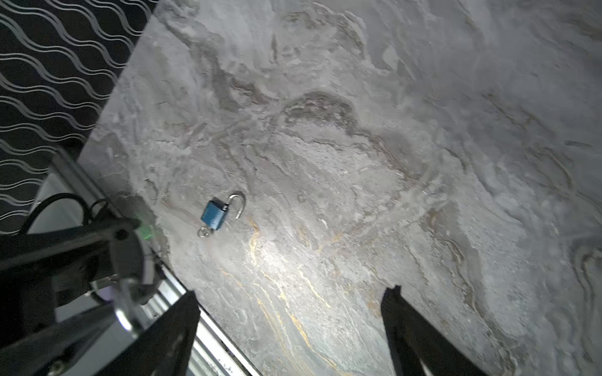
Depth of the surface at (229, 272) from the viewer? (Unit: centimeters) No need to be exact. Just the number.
36
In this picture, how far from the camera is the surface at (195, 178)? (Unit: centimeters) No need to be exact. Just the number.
38
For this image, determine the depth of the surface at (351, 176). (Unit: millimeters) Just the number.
317
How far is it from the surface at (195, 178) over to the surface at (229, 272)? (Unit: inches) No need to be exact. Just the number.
7
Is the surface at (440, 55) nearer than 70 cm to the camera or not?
yes
